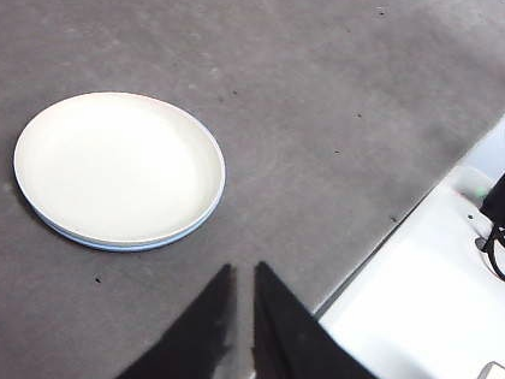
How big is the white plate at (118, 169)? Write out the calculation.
Real size ~ 20.6 cm
Edge pixels: (15, 171), (224, 171)
Size in the image = 224 - 15 = 209 px
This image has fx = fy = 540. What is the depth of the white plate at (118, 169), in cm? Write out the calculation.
Depth = focal length * real size / size in the image = 540 * 20.6 / 209 = 53.2 cm
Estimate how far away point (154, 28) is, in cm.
74.7
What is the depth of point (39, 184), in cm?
53.4
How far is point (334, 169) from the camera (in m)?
0.640
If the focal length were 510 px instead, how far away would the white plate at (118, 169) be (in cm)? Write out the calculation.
Depth = focal length * real size / size in the image = 510 * 20.6 / 209 = 50.3 cm
